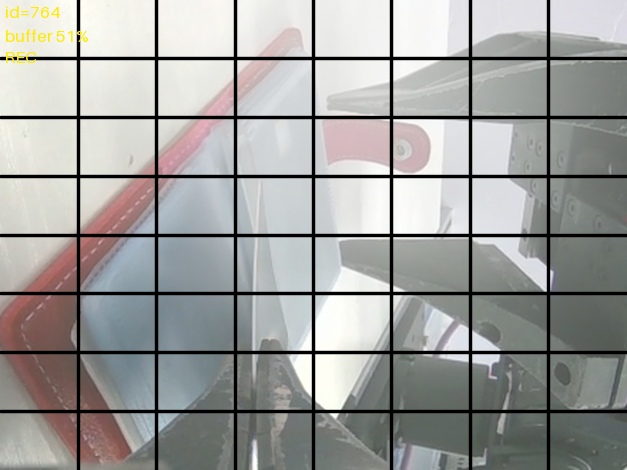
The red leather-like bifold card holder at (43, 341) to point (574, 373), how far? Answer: approx. 16.6 centimeters
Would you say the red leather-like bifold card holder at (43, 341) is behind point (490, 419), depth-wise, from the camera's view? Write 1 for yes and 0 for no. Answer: 0
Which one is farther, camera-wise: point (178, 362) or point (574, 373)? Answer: point (574, 373)
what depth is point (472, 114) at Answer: approx. 21.8 centimeters
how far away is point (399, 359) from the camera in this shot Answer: approx. 42.3 centimeters
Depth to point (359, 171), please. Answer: approx. 32.7 centimeters
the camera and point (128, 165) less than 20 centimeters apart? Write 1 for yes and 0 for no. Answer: 1
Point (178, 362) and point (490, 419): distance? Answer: approx. 29.4 centimeters
